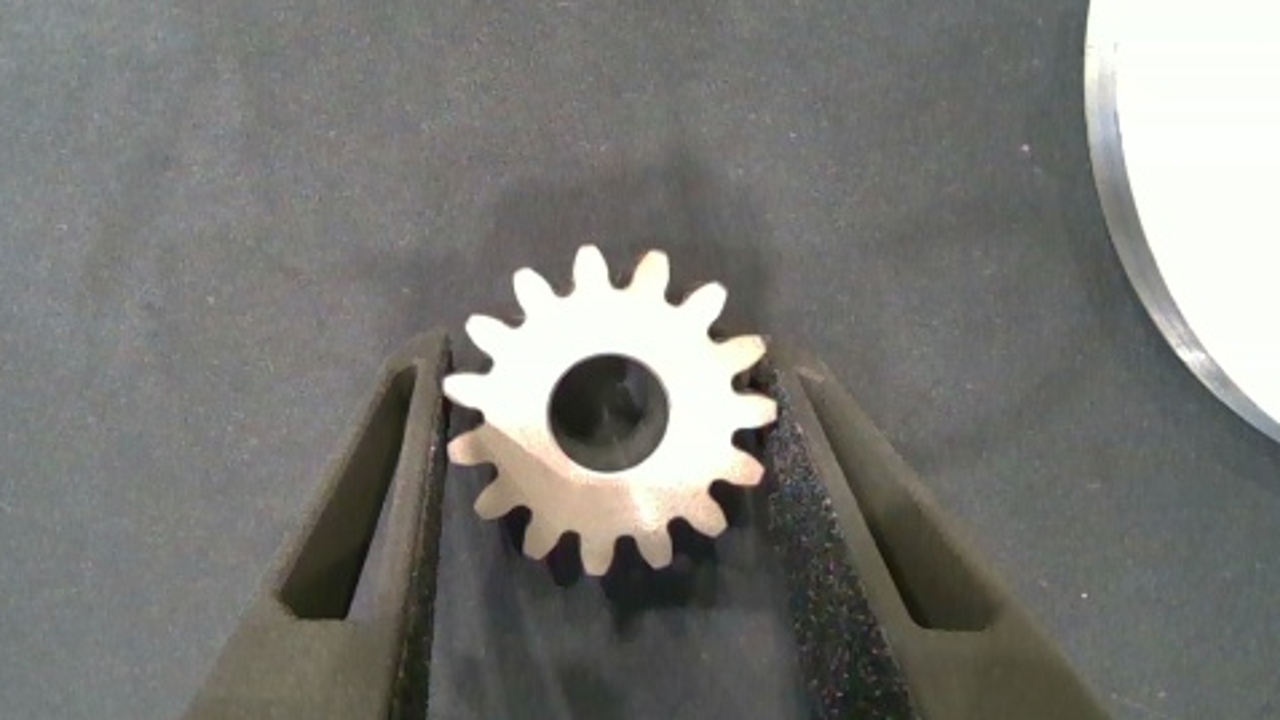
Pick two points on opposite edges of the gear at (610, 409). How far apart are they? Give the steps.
Physical size: about 3.7 cm
Opposite edges: (604, 259), (616, 538)
Size in pixels = sqrt((616 - 604)^2 + (538 - 259)^2) = 279 px
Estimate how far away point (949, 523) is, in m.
0.088
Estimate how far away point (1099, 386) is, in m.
0.132
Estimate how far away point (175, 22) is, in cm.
12.6
